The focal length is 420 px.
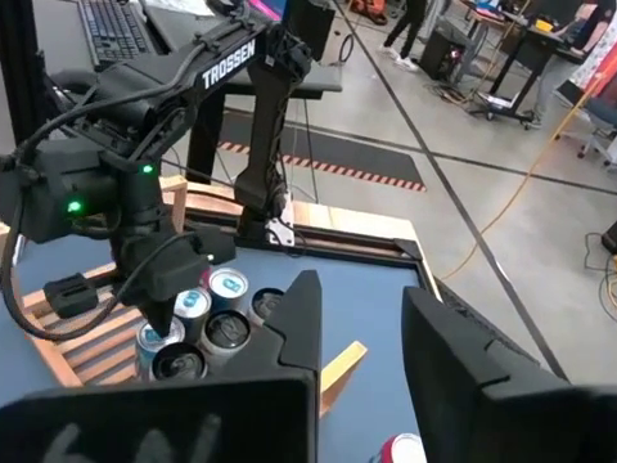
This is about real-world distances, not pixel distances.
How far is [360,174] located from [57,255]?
2.42 m

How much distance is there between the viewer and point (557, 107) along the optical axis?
5101mm

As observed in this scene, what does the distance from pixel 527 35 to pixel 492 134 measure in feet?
3.61

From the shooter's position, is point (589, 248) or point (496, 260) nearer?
point (496, 260)

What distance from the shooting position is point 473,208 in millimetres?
3020

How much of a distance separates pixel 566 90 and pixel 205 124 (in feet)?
16.84

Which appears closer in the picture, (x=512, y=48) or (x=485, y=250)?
(x=485, y=250)

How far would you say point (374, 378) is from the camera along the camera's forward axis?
68.6 cm

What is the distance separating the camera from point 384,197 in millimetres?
2806

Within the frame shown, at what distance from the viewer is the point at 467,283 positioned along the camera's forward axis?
2348mm

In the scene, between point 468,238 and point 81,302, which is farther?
point 468,238

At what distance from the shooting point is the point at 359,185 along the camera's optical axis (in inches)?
111.34

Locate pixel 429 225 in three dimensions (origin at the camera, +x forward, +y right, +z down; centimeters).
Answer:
(269.2, 80.8, -4.0)

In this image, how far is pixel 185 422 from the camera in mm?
33

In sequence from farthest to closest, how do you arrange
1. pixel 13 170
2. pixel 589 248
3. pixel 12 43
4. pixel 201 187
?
pixel 589 248
pixel 201 187
pixel 12 43
pixel 13 170

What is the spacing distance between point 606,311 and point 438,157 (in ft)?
5.77

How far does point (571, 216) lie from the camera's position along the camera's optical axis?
134.08 inches

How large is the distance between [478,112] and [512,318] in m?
3.19

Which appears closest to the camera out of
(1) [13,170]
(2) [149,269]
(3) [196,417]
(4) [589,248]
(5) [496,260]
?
(3) [196,417]

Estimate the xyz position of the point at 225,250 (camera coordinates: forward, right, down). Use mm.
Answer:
(509, -98, 22)

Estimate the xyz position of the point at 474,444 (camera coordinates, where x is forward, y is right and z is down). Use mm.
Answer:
(70, 29, 37)

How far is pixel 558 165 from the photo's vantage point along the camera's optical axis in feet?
13.93

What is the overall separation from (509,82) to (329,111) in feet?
9.16
